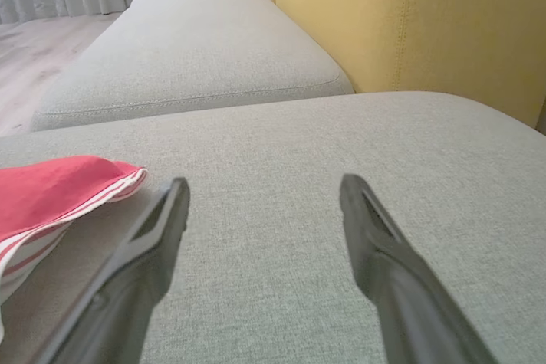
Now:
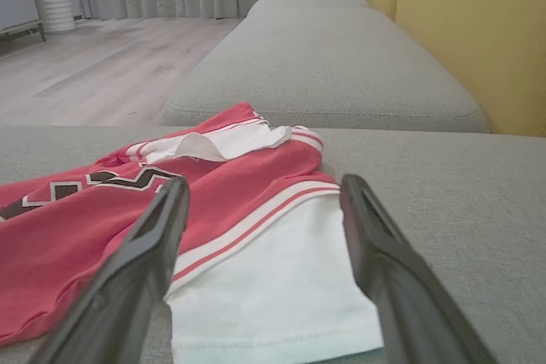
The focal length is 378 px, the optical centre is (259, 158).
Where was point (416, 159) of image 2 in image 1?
[269, 126]
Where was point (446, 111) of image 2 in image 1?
[312, 80]
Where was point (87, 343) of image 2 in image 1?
on the gripper
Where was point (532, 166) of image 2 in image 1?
[369, 117]
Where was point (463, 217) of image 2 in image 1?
[302, 171]
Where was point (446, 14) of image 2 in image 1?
out of view
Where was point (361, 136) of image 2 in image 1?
[223, 112]
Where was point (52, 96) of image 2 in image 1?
out of view
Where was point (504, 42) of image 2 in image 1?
[355, 10]
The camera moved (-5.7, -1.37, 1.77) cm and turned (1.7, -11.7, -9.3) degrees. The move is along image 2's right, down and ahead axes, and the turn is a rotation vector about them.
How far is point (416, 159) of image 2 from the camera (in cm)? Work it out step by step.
Same point in image 1: (269, 126)
Lens distortion: small
Without the rotation = (269, 126) rotated by (-1.7, 11.7, 9.3) degrees = (352, 145)
Shift in x = 352 - 416 = -64 px
Pixels from centre = 352 - 259 = 93 px
Depth = (focal length * move right - pixels from centre * move ahead) / shift = (378 * (-5.7) - 93 * 1.77) / (-64) = (-2154.6 - 164.61) / (-64) = -2319.21 / (-64) = 36.2 cm
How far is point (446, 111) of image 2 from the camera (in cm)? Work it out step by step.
Same point in image 1: (312, 80)
Lens distortion: small
Without the rotation = (312, 80) rotated by (-1.7, 11.7, 9.3) degrees = (405, 104)
Shift in x = 405 - 446 = -41 px
Pixels from centre = 405 - 259 = 146 px
Depth = (focal length * move right - pixels from centre * move ahead) / shift = (378 * (-5.7) - 146 * 1.77) / (-41) = (-2154.6 - 258.42) / (-41) = -2413.02 / (-41) = 58.9 cm
